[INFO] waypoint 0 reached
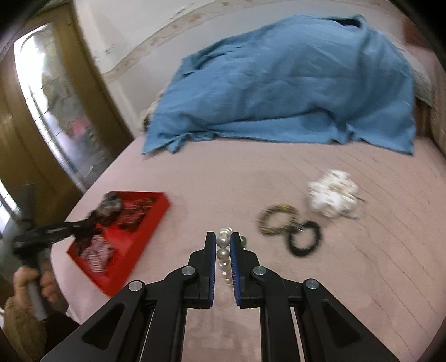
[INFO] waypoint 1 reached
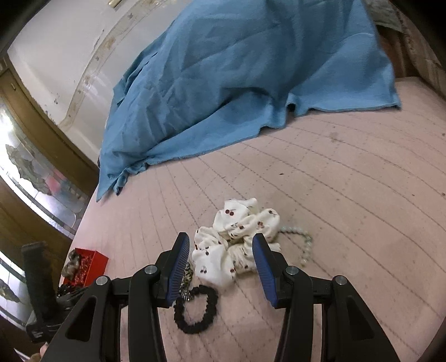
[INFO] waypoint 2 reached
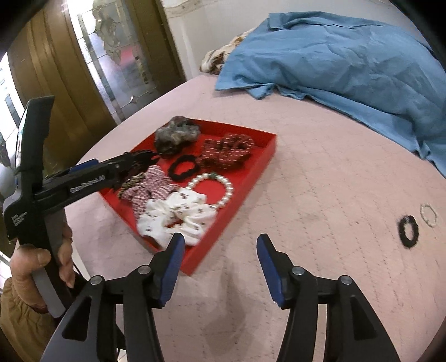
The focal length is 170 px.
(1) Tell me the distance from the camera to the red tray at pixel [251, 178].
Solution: 21.3 centimetres
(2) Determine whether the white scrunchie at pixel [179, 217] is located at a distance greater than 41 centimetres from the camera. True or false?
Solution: false
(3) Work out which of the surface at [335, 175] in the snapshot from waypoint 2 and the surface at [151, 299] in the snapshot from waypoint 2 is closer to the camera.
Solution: the surface at [151, 299] in the snapshot from waypoint 2
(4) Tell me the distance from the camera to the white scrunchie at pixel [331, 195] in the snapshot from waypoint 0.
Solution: 20.0 centimetres
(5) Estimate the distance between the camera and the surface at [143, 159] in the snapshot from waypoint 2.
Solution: 25.0 centimetres
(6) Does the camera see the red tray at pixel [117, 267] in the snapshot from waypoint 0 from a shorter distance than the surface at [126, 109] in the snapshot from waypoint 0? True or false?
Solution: true
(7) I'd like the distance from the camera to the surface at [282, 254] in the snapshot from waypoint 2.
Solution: 8.9 centimetres
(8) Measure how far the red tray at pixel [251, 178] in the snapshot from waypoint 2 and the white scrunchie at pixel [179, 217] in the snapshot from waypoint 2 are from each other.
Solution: 10.0 centimetres
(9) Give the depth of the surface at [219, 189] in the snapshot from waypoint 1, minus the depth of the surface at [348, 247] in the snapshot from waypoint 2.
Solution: 8.7 centimetres
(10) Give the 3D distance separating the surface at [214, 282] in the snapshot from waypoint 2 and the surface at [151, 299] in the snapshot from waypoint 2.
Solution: 11.2 centimetres
